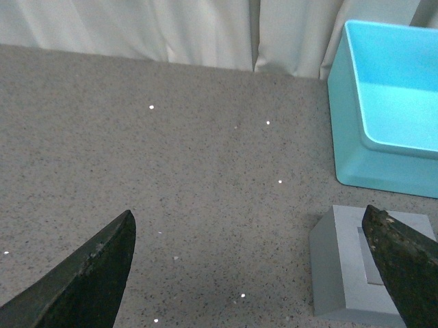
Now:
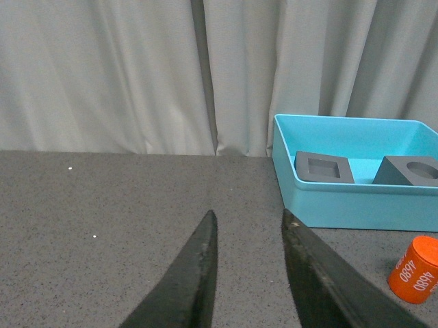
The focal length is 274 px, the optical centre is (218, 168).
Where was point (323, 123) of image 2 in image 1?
[414, 39]
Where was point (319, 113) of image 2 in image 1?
[413, 20]
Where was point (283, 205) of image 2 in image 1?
[333, 152]
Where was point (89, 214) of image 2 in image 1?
[98, 140]
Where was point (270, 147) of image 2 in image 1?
[327, 67]
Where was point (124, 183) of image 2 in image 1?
[138, 101]
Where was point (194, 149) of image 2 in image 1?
[227, 60]
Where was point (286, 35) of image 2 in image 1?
out of view
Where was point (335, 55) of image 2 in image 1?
out of view
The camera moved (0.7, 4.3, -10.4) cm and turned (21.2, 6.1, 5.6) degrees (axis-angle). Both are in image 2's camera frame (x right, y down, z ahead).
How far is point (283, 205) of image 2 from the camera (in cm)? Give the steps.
Same point in image 1: (333, 152)
Lens distortion: small
Corrected for the turn = (333, 152) rotated by (-21.2, -6.1, -5.6) degrees = (307, 245)
Disparity in y = 245 - 205 = 40 px
Pixels from centre = 245 - 168 = 77 px
Depth = (focal length · move down - pixels from centre · move ahead) / disparity = (274 · 4.3 - 77 · (-10.4)) / 40 = (1178.2 - (-800.8)) / 40 = 1979 / 40 = 49.5 cm
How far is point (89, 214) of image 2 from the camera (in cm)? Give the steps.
Same point in image 1: (98, 140)
Lens distortion: small
Corrected for the turn = (98, 140) rotated by (-21.2, -6.1, -5.6) degrees = (58, 259)
Disparity in y = 259 - 214 = 45 px
Pixels from centre = 259 - 168 = 91 px
Depth = (focal length · move down - pixels from centre · move ahead) / disparity = (274 · 4.3 - 91 · (-10.4)) / 45 = (1178.2 - (-946.4)) / 45 = 2124.6 / 45 = 47.2 cm
